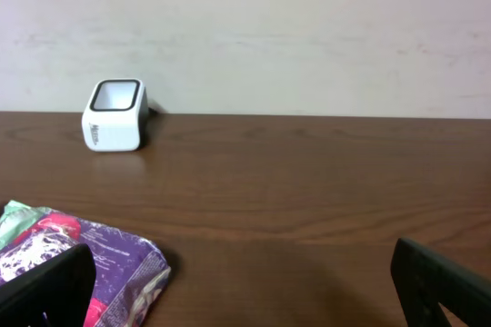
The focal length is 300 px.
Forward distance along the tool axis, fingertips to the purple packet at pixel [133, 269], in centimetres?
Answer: 9
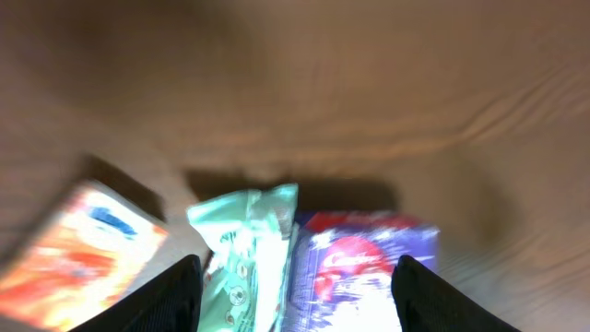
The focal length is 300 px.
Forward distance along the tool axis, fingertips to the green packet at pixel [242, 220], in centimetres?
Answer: 8
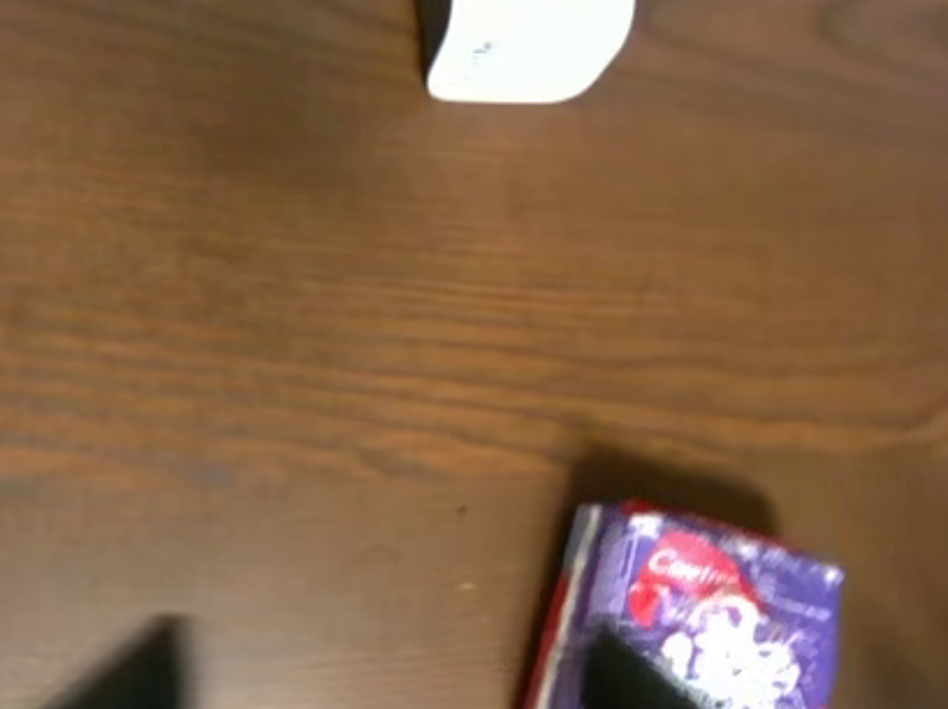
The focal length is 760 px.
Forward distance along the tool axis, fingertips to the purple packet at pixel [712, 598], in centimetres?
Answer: 17
